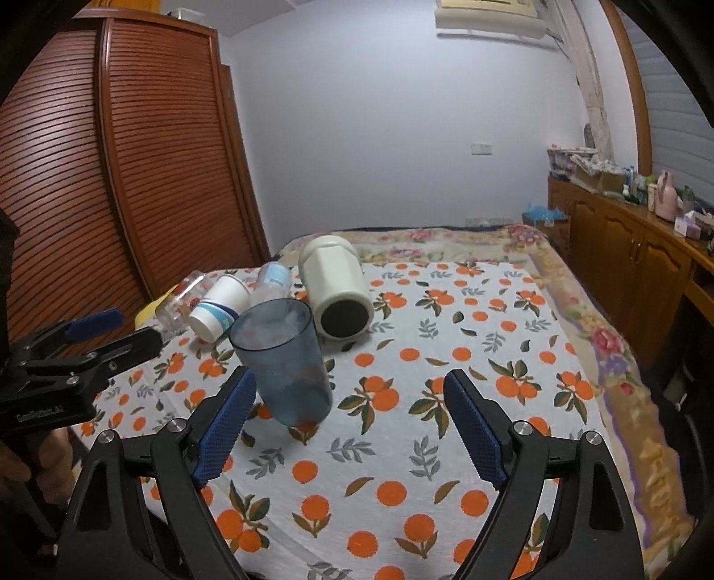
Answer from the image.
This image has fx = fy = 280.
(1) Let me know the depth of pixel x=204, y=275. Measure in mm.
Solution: Its depth is about 427 millimeters.
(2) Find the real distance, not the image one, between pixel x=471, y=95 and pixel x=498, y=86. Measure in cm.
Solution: The distance is about 25.5 centimeters.
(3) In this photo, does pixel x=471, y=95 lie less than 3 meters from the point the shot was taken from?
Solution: Yes
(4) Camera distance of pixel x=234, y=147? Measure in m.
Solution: Depth: 1.185 meters.
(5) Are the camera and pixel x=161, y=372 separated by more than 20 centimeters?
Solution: Yes
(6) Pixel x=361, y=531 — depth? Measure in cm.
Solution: Somewhere near 13.4 centimeters.
